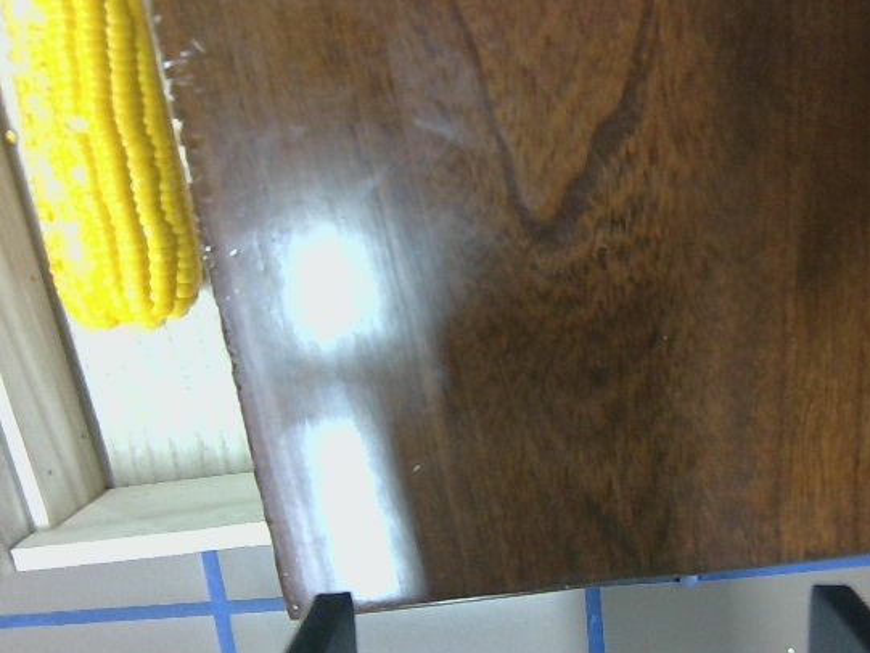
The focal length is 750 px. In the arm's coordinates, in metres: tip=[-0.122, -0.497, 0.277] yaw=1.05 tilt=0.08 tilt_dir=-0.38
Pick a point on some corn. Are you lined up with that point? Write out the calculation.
Corn: pixel (105, 177)
Where the gripper would land: (557, 476)
Offset right in the picture ≈ -0.149 m
Offset up in the picture ≈ 0.095 m
Picture right, in the arm's axes = (cos(yaw), sin(yaw)) = (cos(1.05), sin(1.05)) = (0.498, 0.867)
Picture up, in the arm's axes = (-sin(yaw), cos(yaw)) = (-0.867, 0.498)
Move = offset right × picture right + offset up × picture up = -0.149 × (0.498, 0.867) + 0.095 × (-0.867, 0.498) = (-0.157, -0.082) m
Goal = tip + move = (-0.122, -0.497) + (-0.157, -0.082) = (-0.279, -0.579) m
Distance to move = √((-0.157)² + (-0.082)²) = 0.177 m
Lined up (within 0.02 m)? 0.177 ≥ 0.02, so no
